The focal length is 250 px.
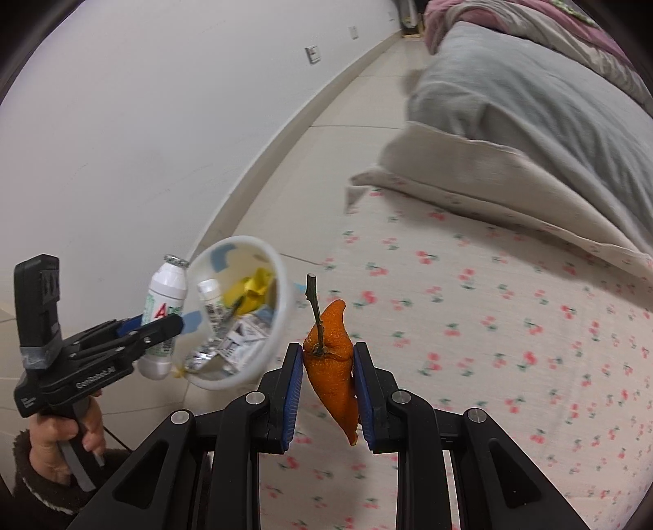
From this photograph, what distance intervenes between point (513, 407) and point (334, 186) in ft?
2.291

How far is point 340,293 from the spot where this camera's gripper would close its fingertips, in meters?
0.094

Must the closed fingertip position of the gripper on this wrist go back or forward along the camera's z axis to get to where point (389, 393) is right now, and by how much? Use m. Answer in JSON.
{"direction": "back", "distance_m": 0.052}

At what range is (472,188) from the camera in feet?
0.563

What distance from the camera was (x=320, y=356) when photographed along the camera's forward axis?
0.112 metres

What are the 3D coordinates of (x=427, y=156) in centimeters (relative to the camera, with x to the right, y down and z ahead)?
(8.3, -10.9, 17.8)

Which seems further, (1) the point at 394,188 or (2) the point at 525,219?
(1) the point at 394,188

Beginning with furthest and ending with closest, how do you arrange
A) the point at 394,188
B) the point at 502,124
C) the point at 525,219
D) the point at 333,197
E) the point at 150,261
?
the point at 333,197 → the point at 150,261 → the point at 394,188 → the point at 525,219 → the point at 502,124

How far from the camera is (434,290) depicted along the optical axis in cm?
19.5

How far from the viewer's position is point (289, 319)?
22.6 centimetres

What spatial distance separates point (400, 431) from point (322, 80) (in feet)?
4.060

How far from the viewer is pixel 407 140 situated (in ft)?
0.605

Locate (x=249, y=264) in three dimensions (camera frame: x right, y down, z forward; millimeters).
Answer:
(-110, -32, 342)

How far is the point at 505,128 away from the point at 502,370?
0.612 ft

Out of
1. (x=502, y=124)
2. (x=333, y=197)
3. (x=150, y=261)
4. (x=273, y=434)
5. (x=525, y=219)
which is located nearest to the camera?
(x=273, y=434)

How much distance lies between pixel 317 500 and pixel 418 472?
6.93 inches

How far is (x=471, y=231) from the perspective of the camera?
0.655 feet

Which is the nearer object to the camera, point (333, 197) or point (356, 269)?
point (356, 269)

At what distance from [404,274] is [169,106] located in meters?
0.667

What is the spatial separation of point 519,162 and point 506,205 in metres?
0.041

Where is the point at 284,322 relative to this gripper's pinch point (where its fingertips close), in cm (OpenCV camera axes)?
(-4.1, -0.3, 10.0)

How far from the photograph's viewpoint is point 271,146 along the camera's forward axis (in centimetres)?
76.2

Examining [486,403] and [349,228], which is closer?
[486,403]

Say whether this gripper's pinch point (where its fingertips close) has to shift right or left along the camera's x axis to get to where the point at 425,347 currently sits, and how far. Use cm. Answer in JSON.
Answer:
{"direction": "right", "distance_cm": 7.4}

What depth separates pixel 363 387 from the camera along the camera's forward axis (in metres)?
0.082

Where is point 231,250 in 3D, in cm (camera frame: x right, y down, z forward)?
(-12.8, -4.8, 31.3)

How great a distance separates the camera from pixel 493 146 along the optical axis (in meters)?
0.138
